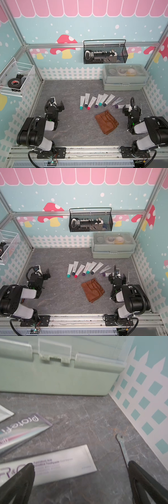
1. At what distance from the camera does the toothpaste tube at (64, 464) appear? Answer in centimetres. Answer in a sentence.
From the viewpoint of this photo, the toothpaste tube at (64, 464) is 15.0 cm away.
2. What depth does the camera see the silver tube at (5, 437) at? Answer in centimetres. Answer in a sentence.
Measured from the camera, the silver tube at (5, 437) is 14.6 cm away.
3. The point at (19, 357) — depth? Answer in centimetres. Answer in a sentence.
Along the camera's viewing axis, the point at (19, 357) is 19.6 cm out.
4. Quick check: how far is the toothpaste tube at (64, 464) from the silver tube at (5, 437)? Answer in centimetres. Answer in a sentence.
Taking depth into account, the toothpaste tube at (64, 464) and the silver tube at (5, 437) are 10.2 cm apart.
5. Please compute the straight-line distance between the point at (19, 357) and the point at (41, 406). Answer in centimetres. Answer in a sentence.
Measured in 3D, the distance from the point at (19, 357) to the point at (41, 406) is 10.9 cm.
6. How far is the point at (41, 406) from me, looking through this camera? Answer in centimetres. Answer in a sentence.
The range from the camera to the point at (41, 406) is 24.6 cm.
